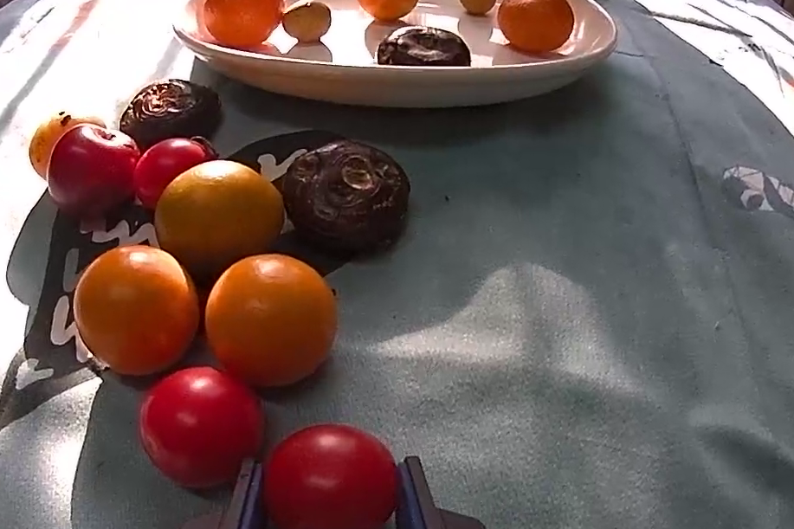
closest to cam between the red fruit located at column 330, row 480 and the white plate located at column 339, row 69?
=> red fruit
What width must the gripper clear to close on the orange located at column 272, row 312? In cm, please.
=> 3.4
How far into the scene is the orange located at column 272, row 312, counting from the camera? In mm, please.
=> 134
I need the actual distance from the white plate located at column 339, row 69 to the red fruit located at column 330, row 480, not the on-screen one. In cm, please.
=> 15.6
